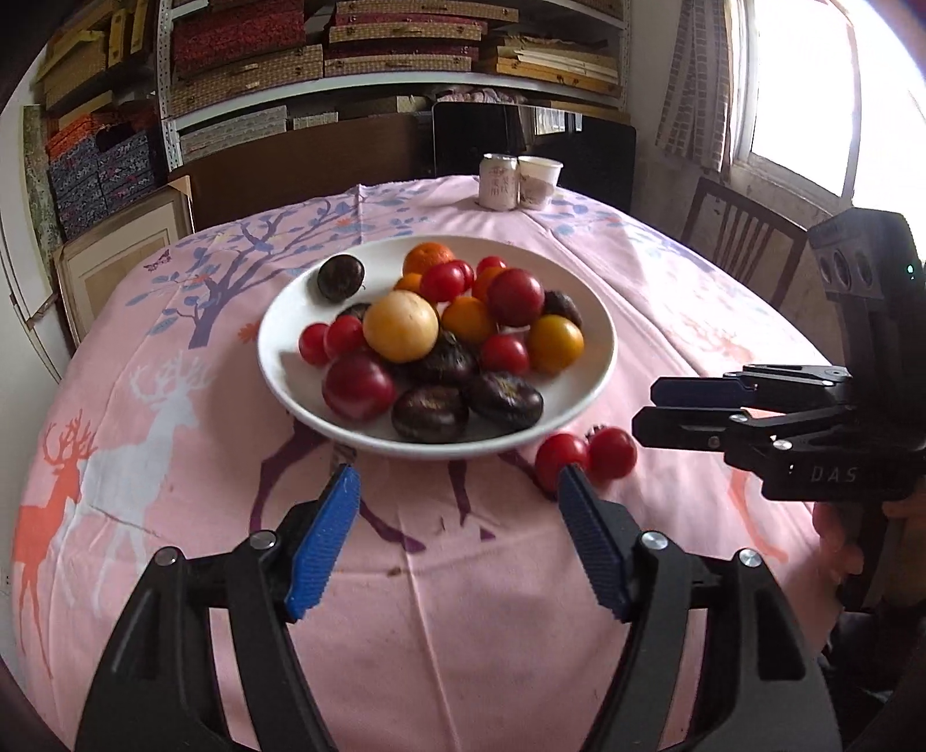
20 mm of clearance, enough for the yellow fruit? (yes/no)
=> No.
Which of the wooden chair and the paper cup is at the front, depth-wise?
=> The paper cup.
Depth-wise, the tablecloth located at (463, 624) or the drink can: which comes first?
=> The tablecloth.
